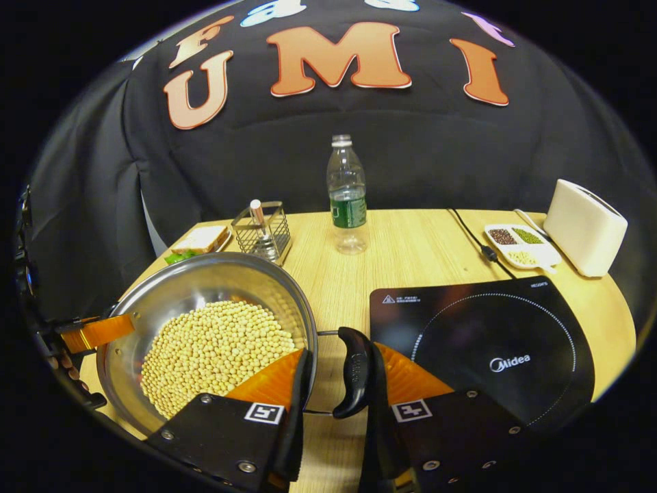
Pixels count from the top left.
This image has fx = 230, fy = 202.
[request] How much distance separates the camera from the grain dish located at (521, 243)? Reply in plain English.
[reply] Looking through the camera, the grain dish located at (521, 243) is about 0.318 metres away.
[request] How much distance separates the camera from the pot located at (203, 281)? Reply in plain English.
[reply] Looking through the camera, the pot located at (203, 281) is about 0.246 metres away.
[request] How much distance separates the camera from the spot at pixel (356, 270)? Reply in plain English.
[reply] Looking through the camera, the spot at pixel (356, 270) is about 0.364 metres away.
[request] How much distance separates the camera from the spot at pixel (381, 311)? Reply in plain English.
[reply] Looking through the camera, the spot at pixel (381, 311) is about 0.223 metres away.
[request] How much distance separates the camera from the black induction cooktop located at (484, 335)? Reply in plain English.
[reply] Looking through the camera, the black induction cooktop located at (484, 335) is about 0.162 metres away.
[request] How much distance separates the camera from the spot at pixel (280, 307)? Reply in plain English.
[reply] Looking through the camera, the spot at pixel (280, 307) is about 0.217 metres away.
